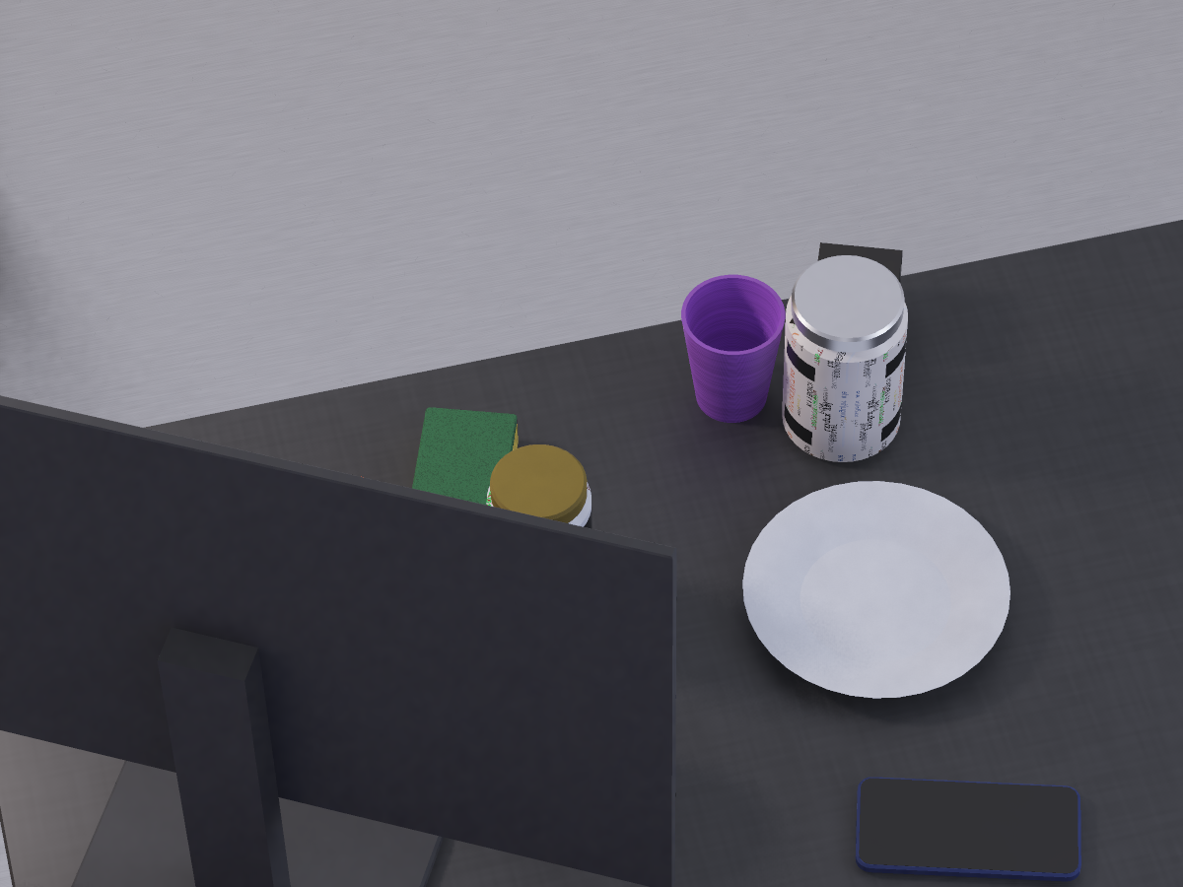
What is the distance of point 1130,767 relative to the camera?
2.728 m

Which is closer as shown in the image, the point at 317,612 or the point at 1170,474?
the point at 317,612

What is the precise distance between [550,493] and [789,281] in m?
1.418

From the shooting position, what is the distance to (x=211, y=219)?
4.154 m

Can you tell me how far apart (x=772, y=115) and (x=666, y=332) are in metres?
1.302

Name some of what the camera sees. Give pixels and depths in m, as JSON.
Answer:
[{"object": "jar", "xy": [844, 359], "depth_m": 2.791}, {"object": "cup", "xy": [732, 344], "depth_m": 2.919}]

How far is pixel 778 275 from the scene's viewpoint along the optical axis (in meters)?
4.099

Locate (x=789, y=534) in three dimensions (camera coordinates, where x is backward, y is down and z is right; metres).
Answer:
(-2.831, 0.063, 0.136)

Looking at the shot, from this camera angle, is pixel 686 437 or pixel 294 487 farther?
pixel 686 437

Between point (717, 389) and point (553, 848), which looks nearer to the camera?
point (553, 848)

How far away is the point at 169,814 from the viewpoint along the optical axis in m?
2.703

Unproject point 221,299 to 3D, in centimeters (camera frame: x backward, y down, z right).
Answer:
(-409.0, -14.3, -36.7)

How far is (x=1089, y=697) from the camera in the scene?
2.762m

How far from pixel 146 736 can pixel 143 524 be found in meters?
0.232

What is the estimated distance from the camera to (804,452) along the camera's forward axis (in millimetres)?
2892

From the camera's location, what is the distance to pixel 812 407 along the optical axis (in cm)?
284.1

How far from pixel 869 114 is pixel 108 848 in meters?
1.759

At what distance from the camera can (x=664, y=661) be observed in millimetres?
2346
